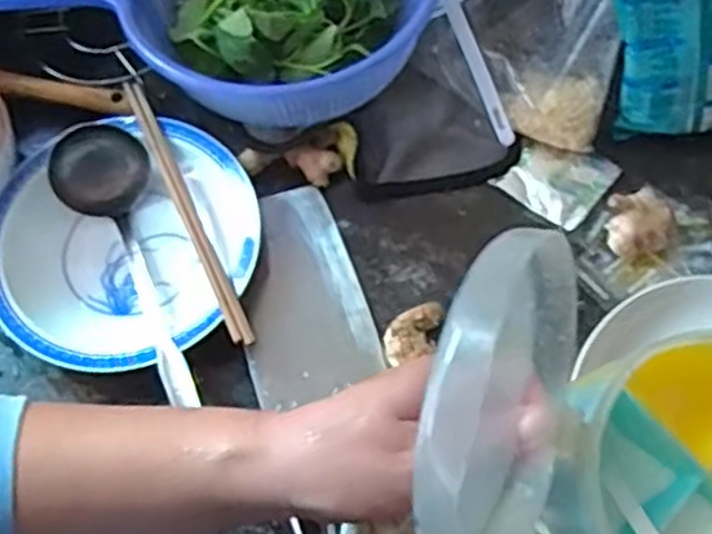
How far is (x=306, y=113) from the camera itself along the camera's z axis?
613 mm

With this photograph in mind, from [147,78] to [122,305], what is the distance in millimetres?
194

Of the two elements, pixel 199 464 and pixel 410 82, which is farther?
pixel 410 82

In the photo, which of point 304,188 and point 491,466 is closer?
point 491,466

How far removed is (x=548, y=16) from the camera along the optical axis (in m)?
0.674

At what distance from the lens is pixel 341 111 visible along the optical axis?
0.627m

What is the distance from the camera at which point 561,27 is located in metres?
0.656

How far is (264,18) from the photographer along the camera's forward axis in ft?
2.017

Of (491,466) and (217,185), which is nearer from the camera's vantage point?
(491,466)

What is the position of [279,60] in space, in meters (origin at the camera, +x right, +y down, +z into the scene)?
(-0.059, -0.159, 0.647)

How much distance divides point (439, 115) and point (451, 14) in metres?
0.087

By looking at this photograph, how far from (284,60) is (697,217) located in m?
0.339

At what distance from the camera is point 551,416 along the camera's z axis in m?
0.330

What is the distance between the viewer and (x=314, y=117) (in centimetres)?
62.5

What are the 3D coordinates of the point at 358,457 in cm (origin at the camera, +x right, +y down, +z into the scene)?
(0.1, 7.4, 32.5)

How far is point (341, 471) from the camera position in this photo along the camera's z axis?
326 mm

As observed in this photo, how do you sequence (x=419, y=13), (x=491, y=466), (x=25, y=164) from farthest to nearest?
(x=25, y=164), (x=419, y=13), (x=491, y=466)

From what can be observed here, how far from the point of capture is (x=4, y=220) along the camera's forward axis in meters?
0.636

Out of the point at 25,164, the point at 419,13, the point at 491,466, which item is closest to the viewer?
the point at 491,466

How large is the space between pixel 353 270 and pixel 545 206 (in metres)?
0.159

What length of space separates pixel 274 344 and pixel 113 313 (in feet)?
0.399

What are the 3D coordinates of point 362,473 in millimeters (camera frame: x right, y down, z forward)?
(3, 80, 323)

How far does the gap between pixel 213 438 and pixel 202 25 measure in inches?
16.40
